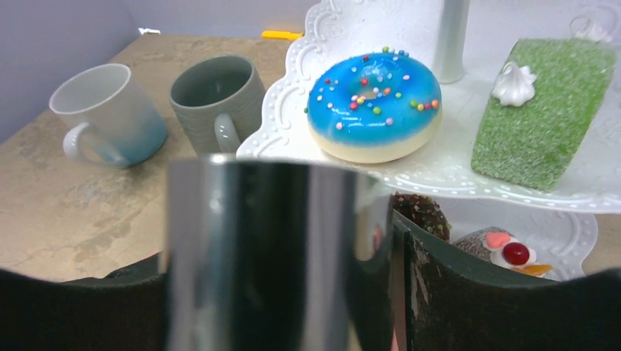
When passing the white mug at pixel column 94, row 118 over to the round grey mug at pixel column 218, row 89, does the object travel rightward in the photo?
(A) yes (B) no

A

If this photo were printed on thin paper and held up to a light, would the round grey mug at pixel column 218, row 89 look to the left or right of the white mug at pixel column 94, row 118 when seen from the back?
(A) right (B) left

B

